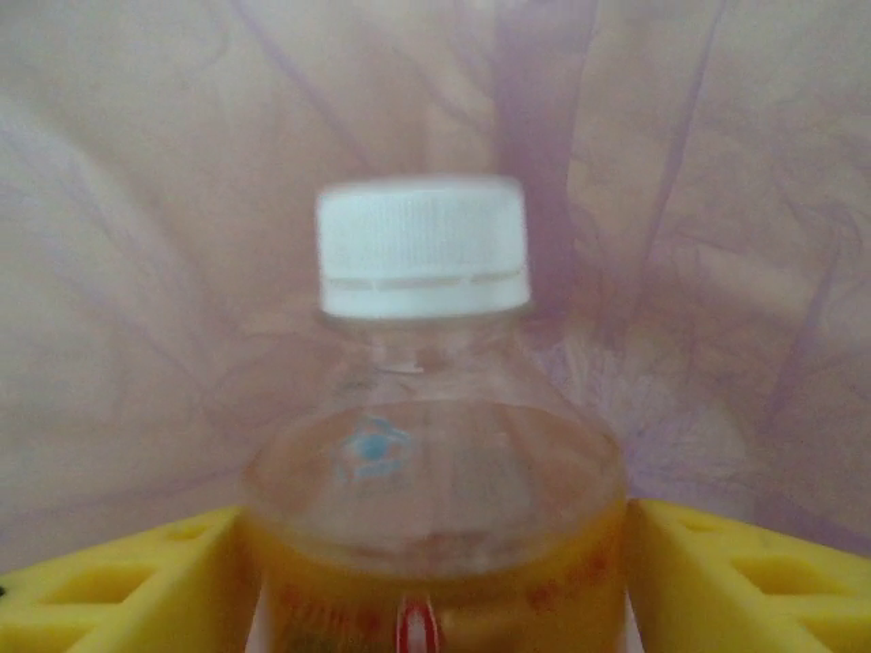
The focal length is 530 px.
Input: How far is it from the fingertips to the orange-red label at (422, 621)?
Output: 1.0 in
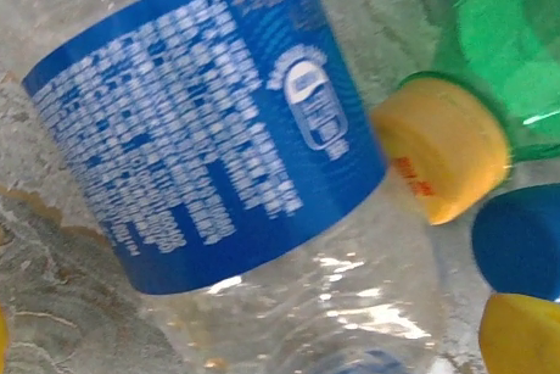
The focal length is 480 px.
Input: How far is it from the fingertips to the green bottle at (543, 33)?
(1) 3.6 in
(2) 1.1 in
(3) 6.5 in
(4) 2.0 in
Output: 1
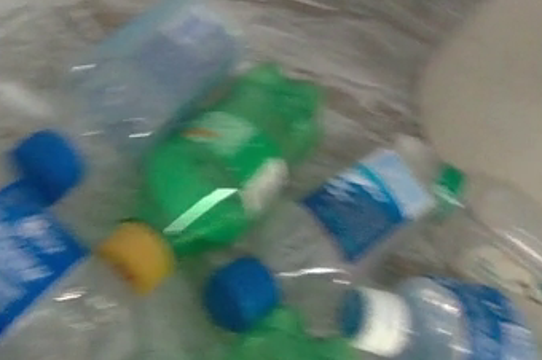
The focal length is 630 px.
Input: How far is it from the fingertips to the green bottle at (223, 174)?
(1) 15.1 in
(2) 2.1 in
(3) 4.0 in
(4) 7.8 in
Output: 4
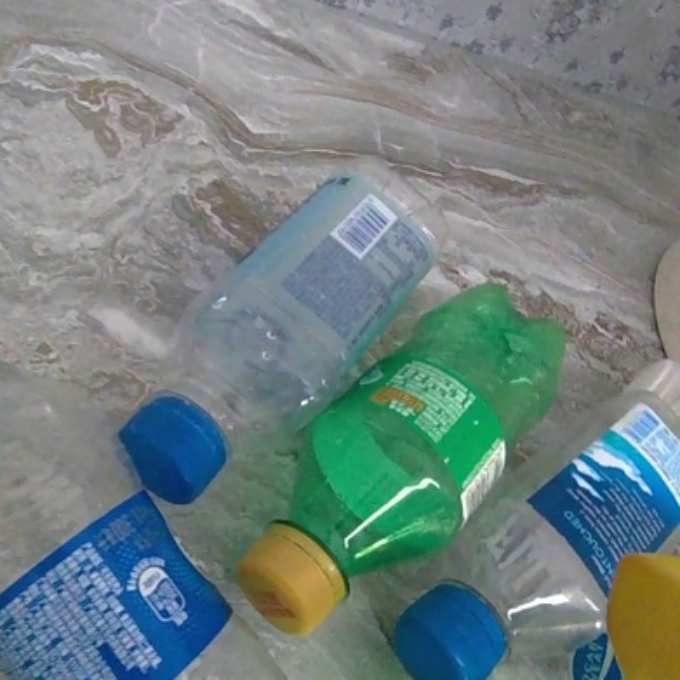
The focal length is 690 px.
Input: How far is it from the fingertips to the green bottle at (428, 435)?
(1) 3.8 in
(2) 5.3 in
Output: 2
